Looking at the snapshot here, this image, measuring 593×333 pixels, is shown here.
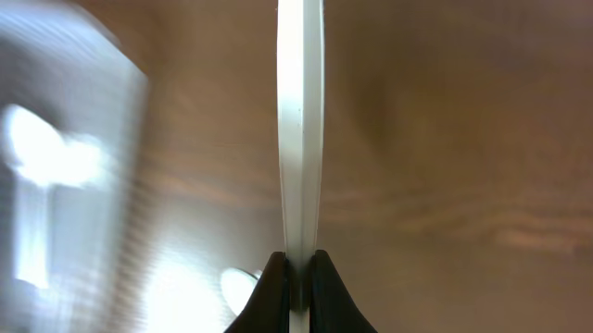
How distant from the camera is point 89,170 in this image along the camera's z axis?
0.31 meters

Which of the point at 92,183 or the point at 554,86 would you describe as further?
the point at 554,86

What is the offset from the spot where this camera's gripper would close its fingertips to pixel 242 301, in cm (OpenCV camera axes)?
(-5.5, 11.1, 22.7)

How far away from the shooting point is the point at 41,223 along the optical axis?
310 millimetres

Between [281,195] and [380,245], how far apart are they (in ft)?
0.40

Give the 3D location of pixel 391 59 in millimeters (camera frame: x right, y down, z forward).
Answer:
(108, -116, 330)

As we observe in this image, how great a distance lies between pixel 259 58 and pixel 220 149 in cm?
10.6

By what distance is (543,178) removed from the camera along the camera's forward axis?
1.113 ft

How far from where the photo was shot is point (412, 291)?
13.06 inches

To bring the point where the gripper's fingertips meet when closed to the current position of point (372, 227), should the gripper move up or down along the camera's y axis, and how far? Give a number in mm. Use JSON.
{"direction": "down", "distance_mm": 33}

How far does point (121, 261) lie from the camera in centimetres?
31.6

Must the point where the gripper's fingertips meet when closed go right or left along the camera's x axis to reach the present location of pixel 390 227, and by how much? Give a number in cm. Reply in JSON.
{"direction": "right", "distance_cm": 10.7}

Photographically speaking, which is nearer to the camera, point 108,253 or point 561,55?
point 108,253

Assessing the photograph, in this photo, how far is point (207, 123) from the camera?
0.32 m

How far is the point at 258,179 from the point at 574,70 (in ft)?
1.25

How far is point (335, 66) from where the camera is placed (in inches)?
12.86

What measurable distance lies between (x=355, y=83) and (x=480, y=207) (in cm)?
19.8

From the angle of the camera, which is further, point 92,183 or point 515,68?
point 515,68

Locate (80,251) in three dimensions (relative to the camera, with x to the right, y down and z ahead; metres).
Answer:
(-0.224, 0.090, 0.313)

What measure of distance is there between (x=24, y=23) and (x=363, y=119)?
369 millimetres

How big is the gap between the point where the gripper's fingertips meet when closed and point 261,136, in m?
0.24

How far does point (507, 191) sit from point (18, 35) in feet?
1.81

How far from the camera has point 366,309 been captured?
329 millimetres

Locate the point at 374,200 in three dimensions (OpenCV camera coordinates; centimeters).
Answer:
(8.9, 3.8, 32.9)

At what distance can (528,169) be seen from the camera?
1.110 ft
